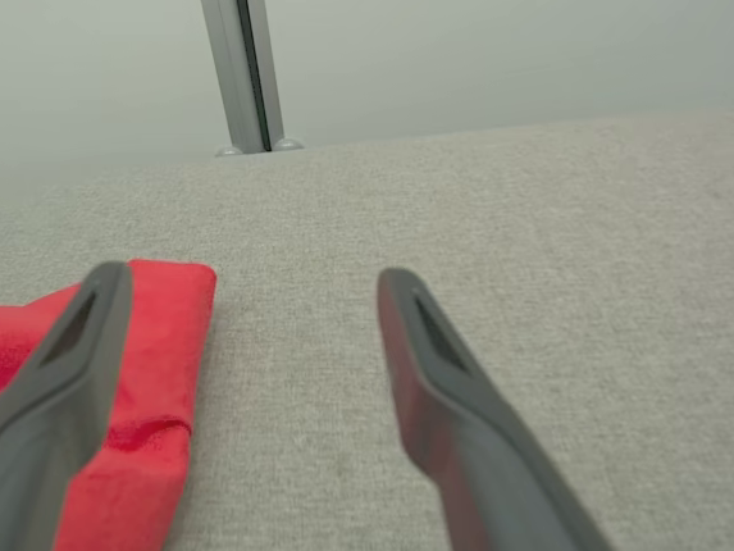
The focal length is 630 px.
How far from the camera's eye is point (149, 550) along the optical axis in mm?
170

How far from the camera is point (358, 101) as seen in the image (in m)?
0.700

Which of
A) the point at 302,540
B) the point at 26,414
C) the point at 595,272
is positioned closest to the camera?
the point at 26,414

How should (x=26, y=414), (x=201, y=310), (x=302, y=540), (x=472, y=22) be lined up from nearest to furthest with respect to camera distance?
(x=26, y=414) < (x=302, y=540) < (x=201, y=310) < (x=472, y=22)

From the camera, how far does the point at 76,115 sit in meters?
0.689

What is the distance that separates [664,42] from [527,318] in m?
0.531

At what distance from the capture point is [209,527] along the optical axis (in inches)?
7.58

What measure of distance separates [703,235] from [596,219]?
0.145ft

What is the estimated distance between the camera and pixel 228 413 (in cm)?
22.6

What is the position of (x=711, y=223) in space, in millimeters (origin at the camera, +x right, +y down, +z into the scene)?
(155, -24, 312)

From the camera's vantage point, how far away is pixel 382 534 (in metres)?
0.191

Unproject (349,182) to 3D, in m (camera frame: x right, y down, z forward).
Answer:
(-0.012, -0.056, 0.374)

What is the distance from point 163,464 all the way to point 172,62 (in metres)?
0.578

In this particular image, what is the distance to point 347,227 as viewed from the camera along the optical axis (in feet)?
1.066

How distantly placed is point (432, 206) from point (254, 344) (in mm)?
133

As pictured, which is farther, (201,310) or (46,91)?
(46,91)

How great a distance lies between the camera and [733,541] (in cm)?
19.0

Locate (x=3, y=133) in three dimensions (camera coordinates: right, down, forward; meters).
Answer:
(-0.445, -0.174, 0.700)

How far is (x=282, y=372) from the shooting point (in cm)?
24.2

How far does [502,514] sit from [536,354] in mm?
181

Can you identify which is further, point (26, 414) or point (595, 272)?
point (595, 272)

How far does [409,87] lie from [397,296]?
626 millimetres

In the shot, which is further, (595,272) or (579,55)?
(579,55)
